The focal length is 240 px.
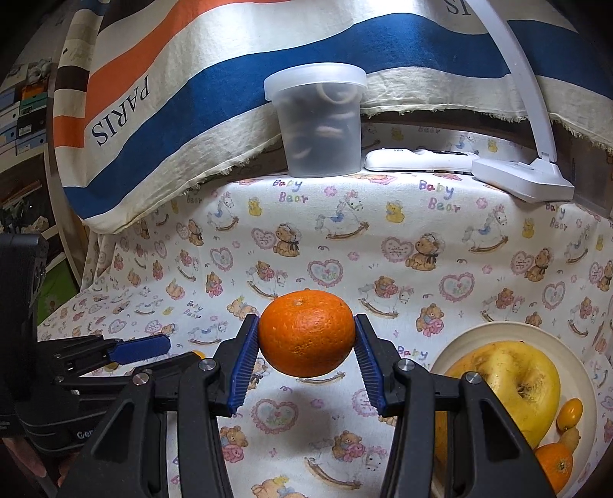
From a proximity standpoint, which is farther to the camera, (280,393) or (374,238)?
(374,238)

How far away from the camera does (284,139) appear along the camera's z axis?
0.214 metres

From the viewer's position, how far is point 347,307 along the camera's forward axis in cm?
11.3

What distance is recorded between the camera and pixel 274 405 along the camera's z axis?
160 millimetres

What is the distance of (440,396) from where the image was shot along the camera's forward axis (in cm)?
6.2

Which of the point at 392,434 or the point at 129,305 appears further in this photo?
the point at 129,305

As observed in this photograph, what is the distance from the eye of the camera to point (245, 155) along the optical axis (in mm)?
223

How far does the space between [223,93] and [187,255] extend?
0.219m

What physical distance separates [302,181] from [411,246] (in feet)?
0.370

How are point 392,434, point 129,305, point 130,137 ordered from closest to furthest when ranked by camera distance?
point 392,434
point 130,137
point 129,305

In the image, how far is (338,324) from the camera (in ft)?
0.338

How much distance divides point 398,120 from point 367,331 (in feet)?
0.889

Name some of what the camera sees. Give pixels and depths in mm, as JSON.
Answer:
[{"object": "printed cotton tablecloth", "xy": [383, 238], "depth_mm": 196}]

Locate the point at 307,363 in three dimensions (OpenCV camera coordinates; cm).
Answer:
(0.1, 4.7, 9.8)

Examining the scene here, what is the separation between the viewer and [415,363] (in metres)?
0.076

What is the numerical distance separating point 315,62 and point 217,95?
127mm

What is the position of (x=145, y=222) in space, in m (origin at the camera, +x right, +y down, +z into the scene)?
(-0.260, -0.058, 0.313)

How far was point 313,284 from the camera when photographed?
0.808 feet
